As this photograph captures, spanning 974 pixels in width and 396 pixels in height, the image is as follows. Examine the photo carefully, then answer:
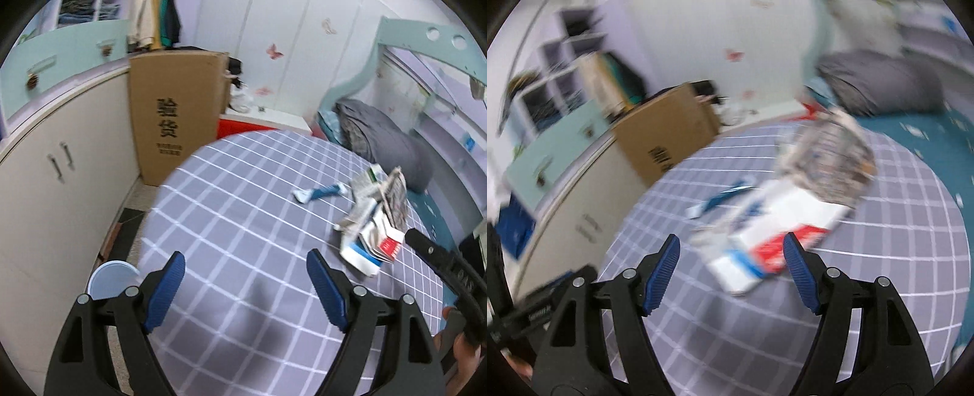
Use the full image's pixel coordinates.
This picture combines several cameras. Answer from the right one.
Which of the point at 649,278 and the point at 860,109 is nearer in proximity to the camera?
the point at 649,278

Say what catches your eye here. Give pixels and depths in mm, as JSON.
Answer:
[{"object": "blue-and-white wrapper", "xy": [721, 197], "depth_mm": 267}]

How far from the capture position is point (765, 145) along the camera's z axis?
34.9 centimetres

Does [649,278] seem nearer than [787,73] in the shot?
Yes

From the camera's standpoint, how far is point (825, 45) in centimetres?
99.8

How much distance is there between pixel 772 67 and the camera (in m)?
1.21

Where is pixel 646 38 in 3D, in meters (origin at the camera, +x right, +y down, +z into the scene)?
(-0.675, -1.195, 1.022)

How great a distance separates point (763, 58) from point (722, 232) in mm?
1439

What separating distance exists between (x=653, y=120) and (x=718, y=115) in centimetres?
57.1

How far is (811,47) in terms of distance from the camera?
3.393 ft

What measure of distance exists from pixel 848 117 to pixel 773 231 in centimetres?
19.9

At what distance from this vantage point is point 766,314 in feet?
0.46

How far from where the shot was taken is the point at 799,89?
51.35 inches

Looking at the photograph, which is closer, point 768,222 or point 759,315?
point 759,315

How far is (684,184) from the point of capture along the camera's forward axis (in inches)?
13.63

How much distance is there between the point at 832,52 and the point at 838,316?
1641 millimetres

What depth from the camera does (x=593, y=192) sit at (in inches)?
28.77

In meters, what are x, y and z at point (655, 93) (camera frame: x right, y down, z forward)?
(-0.613, -0.768, 1.292)
